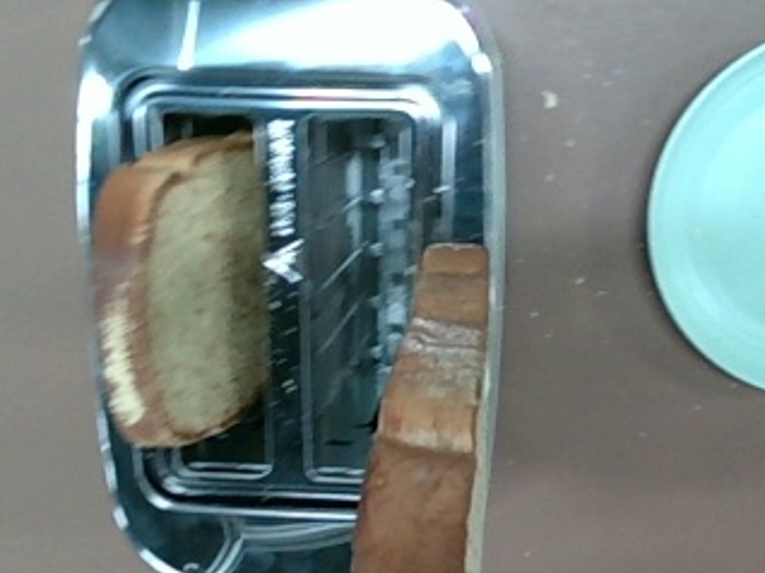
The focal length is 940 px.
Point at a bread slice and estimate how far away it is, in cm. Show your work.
Position in the image: (181, 306)
Edges: (174, 146), (187, 441)
Size in pixels = √((187 − 174)² + (441 − 146)²) = 295 px
Real size ≈ 10.3 cm
Depth = focal length × real size / size in pixels = 940 × 10.3 / 295 = 32.8 cm
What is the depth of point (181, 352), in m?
0.32
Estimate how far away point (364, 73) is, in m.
0.32
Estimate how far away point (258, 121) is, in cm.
32.7
